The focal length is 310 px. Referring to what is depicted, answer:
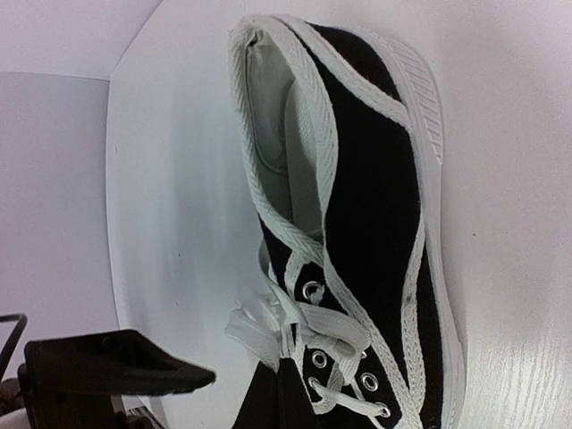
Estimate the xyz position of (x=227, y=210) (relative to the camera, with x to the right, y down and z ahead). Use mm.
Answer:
(-43, -4, 252)

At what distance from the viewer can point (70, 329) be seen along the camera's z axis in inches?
19.23

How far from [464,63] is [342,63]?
7.8 cm

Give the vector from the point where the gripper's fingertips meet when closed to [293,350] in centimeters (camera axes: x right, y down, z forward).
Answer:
(0.7, 1.4, 4.6)

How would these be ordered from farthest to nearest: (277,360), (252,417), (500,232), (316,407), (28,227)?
(28,227), (316,407), (500,232), (277,360), (252,417)

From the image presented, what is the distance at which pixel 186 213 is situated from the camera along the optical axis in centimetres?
30.4

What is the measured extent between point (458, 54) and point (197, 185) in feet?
0.79

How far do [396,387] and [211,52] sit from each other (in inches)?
11.79

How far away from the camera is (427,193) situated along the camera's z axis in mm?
101

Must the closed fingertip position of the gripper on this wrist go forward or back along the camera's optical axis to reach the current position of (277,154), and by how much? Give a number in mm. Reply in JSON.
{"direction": "forward", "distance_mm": 42}

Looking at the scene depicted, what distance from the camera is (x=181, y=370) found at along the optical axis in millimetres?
108

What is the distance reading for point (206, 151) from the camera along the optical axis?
0.27m

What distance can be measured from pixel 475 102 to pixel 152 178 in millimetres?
358

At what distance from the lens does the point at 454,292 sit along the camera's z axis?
12.7cm

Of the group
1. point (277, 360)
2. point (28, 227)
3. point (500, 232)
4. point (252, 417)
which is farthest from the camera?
point (28, 227)

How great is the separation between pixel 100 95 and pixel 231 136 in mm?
525

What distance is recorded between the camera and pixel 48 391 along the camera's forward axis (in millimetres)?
96

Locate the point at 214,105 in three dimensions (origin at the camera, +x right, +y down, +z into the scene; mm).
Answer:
(-59, -100, 262)

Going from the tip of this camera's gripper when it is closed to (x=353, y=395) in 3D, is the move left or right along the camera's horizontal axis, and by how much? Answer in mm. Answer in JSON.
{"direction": "right", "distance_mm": 33}

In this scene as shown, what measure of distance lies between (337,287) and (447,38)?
13.0 cm

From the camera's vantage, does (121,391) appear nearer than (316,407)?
Yes

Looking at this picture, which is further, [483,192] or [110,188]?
[110,188]

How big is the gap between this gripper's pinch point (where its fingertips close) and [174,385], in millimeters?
39

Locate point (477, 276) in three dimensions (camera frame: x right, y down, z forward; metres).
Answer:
(0.090, 0.028, 0.118)

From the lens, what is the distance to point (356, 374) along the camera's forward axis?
0.11 m

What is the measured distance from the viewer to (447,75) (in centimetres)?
12.3

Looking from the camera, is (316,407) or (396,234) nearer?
(396,234)
